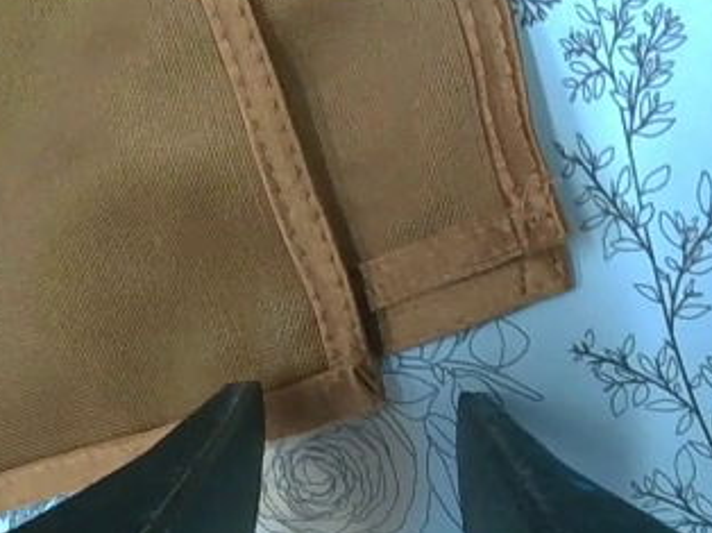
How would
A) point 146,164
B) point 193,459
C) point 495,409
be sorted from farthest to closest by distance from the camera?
point 146,164, point 495,409, point 193,459

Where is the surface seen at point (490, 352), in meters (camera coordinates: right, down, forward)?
(0.023, 0.014, 0.148)

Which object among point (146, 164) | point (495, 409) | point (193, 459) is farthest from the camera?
point (146, 164)

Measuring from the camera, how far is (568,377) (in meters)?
0.146

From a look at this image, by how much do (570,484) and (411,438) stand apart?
58 mm

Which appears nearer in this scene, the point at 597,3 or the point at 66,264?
the point at 597,3

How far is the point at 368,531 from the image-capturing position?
16.1 cm

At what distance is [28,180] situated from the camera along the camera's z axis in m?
0.159

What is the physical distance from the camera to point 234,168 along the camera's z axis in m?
0.149

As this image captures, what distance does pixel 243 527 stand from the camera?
0.372ft

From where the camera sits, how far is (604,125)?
13.6cm

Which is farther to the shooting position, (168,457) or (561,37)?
(561,37)

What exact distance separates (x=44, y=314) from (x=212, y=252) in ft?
0.118

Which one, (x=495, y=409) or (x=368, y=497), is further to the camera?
(x=368, y=497)

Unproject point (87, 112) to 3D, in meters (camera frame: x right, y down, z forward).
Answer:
(-0.046, -0.026, 0.154)

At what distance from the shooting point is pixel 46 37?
0.153m

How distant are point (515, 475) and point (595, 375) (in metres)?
0.049

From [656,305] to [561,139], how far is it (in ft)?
0.099

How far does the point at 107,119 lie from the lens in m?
0.153

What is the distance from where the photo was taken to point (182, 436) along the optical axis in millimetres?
116

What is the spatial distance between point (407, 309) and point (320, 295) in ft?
0.048

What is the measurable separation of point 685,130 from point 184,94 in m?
0.080

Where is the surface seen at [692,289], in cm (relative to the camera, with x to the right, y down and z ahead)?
(5.3, 0.4, 13.8)
